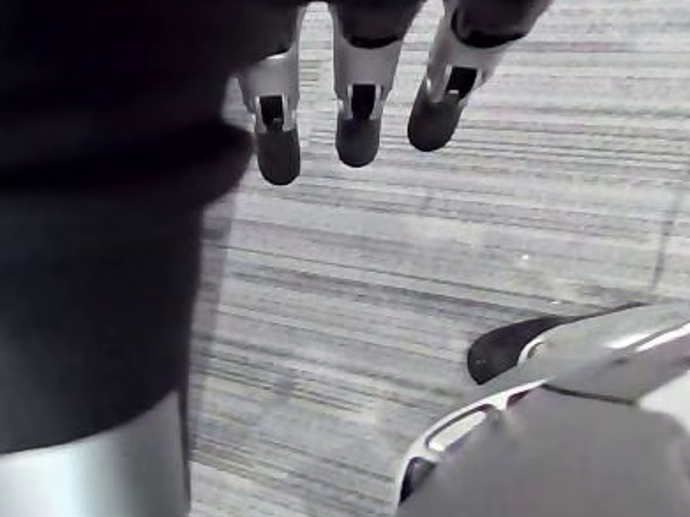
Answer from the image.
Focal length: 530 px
> What's the distance from my viewpoint to the spot at pixel <479, 39>?
12.1 cm, roughly.
> So how far away from us is the spot at pixel <214, 434> in this picture?
The spot at pixel <214, 434> sits about 72.6 cm away.
> Say the depth of the spot at pixel <687, 339>.
17.3 cm from the camera.
> For this image, is the camera closer to the spot at pixel <46, 479> or not, when compared with the spot at pixel <577, 4>? Write 1 for yes and 0 for no.
1
> how about the spot at pixel <196, 247>, is it farther than 10 cm from the camera
Write 1 for yes and 0 for no.
0
